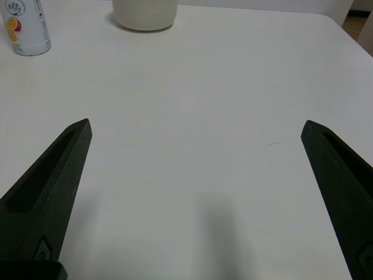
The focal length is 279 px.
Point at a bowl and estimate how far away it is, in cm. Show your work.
Location: (144, 12)
Endpoints: (112, 8), (176, 8)
Size in pixels = 176 - 112 = 64 px
Real size ≈ 10.4 cm
Depth = focal length * real size / size in pixels = 279 * 10.4 / 64 = 45.3 cm
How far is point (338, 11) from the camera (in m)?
0.599
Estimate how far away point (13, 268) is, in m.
0.062
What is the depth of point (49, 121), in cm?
28.4
